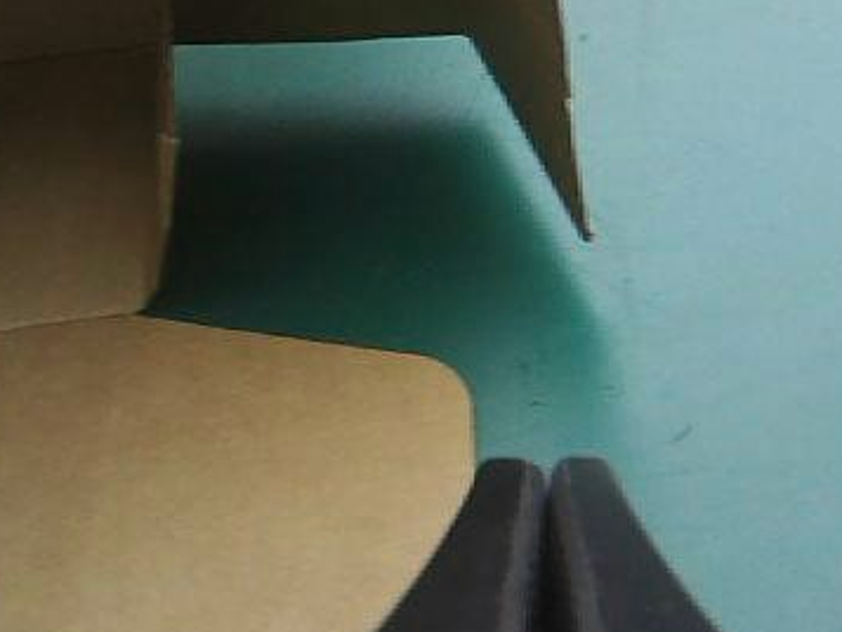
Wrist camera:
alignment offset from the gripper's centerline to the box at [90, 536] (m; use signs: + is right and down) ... (-0.11, 0.09)
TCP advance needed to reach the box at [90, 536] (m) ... 0.13
